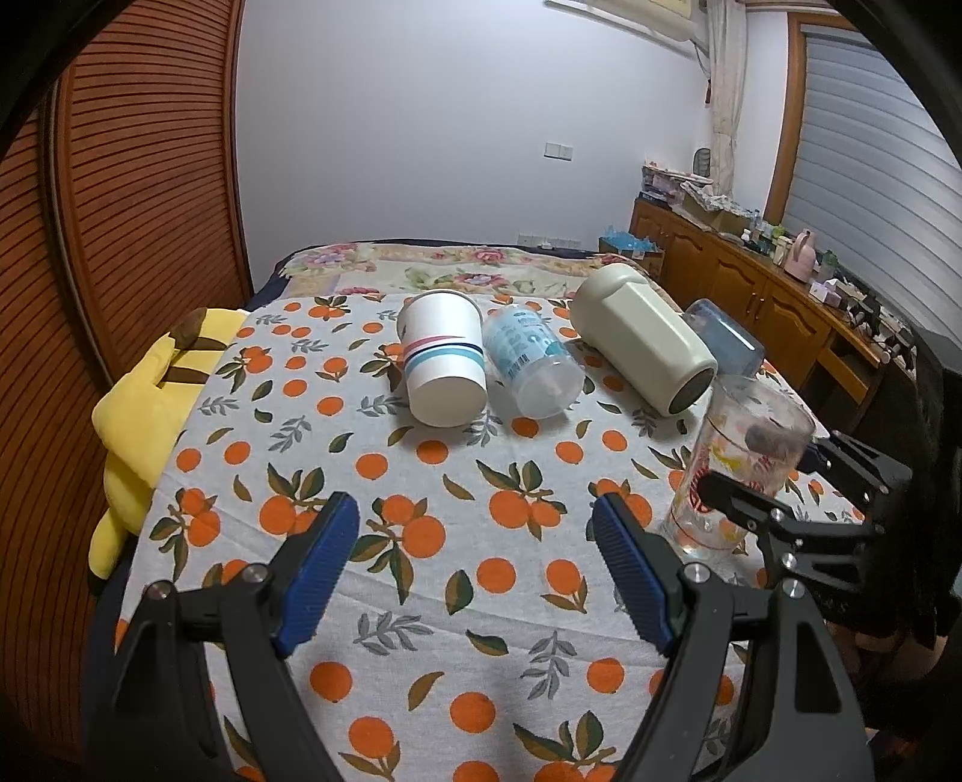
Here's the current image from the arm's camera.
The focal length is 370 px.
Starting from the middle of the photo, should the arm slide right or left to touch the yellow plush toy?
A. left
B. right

A

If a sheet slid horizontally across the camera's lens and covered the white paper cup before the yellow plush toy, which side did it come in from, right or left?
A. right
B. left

A

